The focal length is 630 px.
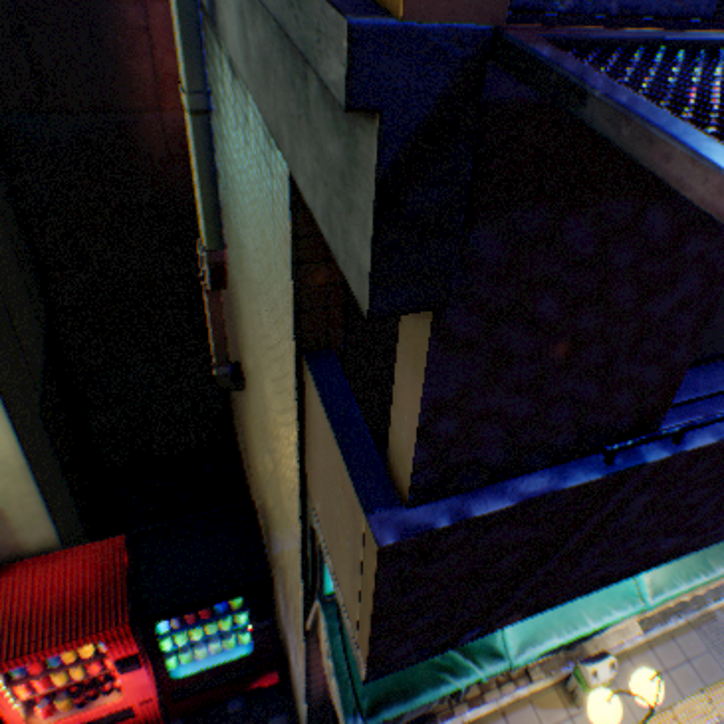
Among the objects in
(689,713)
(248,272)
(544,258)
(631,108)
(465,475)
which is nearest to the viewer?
(631,108)

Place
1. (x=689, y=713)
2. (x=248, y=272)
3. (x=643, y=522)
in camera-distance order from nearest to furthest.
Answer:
(x=643, y=522) → (x=248, y=272) → (x=689, y=713)

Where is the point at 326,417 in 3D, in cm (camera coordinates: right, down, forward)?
(-14, 25, 305)

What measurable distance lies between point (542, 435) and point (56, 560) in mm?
5162

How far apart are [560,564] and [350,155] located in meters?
2.45

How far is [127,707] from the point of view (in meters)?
6.79

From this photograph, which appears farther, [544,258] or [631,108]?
[544,258]

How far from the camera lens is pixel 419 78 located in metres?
1.35

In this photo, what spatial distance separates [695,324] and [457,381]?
1088 mm

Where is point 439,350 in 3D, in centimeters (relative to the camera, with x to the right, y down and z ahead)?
(27, -5, 208)

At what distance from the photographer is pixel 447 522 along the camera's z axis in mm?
2582

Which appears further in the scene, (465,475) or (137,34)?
(137,34)

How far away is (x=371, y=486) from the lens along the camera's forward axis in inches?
107

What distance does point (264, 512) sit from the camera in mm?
7014

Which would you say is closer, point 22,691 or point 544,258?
point 544,258

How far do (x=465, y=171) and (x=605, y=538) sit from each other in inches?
94.1

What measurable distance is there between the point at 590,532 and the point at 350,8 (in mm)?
2656

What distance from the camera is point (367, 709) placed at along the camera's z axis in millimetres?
4624

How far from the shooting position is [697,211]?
2.02 meters

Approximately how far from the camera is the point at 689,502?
3.28 m

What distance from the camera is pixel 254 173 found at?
356 centimetres

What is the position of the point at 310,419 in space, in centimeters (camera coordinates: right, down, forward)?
(-24, 29, 349)

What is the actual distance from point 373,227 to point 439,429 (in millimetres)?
1013
